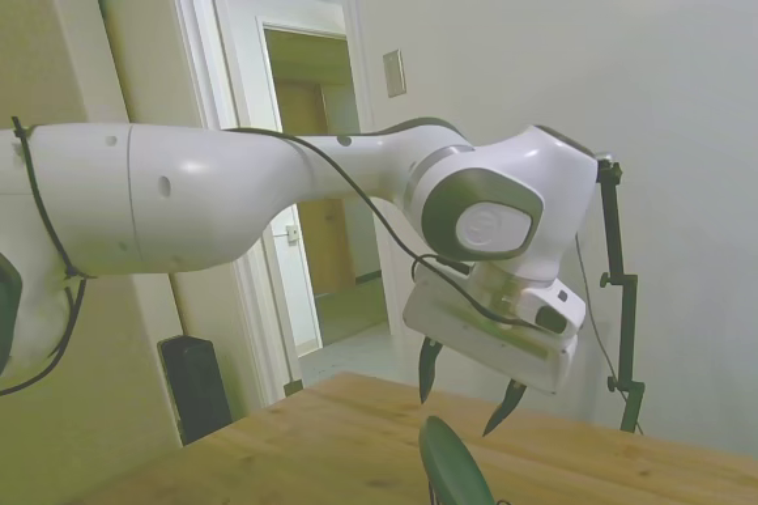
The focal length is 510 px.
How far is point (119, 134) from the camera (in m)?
0.347
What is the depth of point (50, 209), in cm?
32.6
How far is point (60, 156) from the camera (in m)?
0.327
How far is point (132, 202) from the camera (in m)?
0.338
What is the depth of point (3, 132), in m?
0.334
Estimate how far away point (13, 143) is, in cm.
32.6
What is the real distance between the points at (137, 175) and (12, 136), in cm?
7.3
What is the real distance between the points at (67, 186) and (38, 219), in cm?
2.8
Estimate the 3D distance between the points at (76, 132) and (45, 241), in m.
0.075
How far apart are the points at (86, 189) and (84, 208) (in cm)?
1.3
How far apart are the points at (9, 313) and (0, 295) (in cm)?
1.2
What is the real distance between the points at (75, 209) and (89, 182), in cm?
2.0
